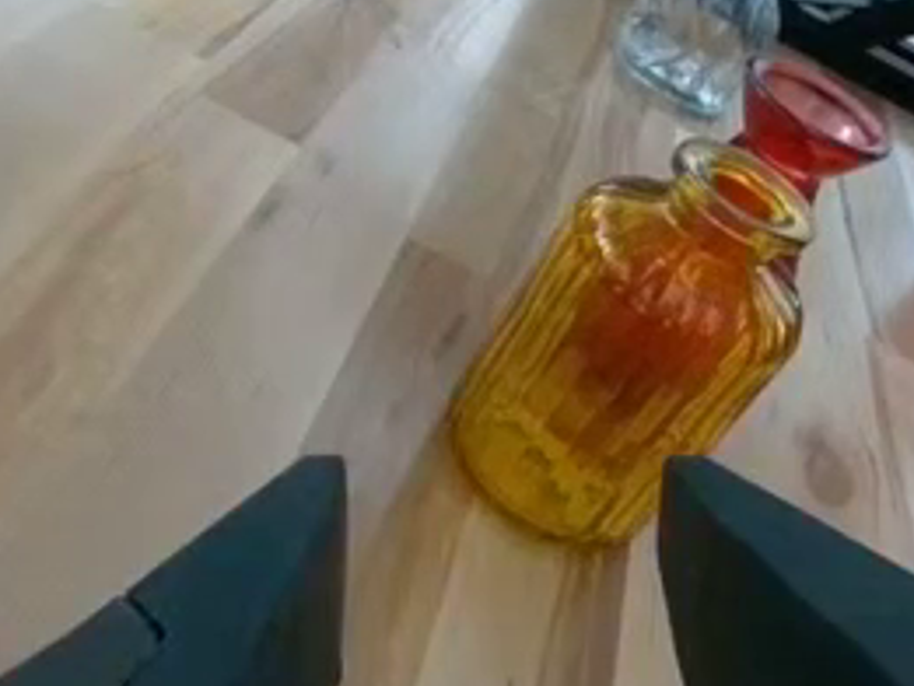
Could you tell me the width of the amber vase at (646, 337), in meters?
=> About 0.057 meters.
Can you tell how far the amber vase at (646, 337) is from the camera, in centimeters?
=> Around 24.9 centimeters.
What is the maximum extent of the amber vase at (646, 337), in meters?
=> It measures roughly 0.101 meters.
